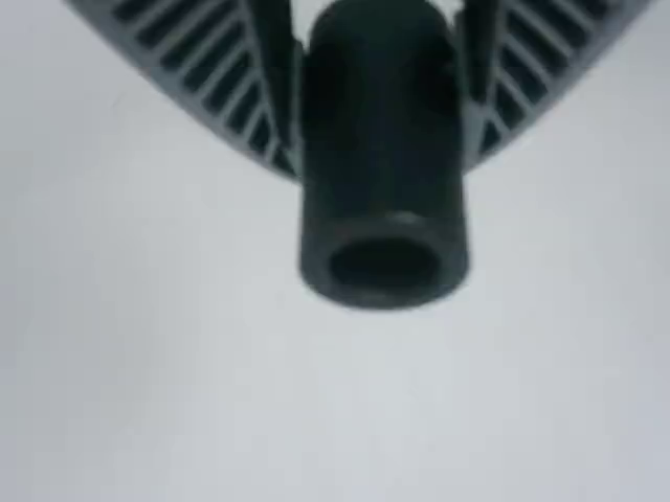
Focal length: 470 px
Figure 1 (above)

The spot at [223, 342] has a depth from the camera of 266 millimeters.
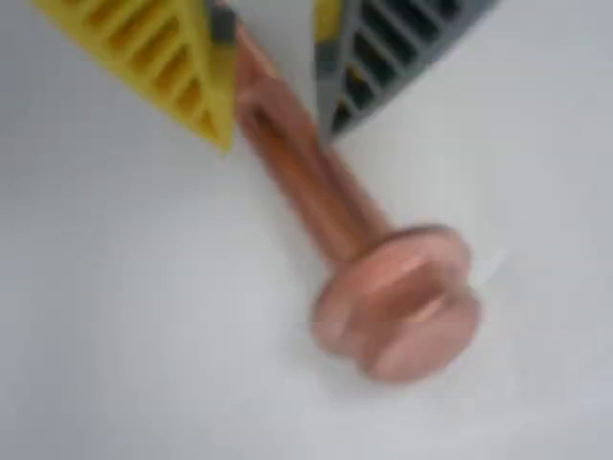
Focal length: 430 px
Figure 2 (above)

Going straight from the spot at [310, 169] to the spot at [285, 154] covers 8 millimeters.
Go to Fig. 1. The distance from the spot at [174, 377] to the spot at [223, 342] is 36 millimeters.
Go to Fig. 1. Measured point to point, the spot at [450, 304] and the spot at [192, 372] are 151 millimeters apart.
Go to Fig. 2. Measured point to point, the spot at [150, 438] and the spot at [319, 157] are 110 millimeters apart.
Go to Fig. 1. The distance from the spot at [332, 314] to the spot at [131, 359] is 115 millimeters.
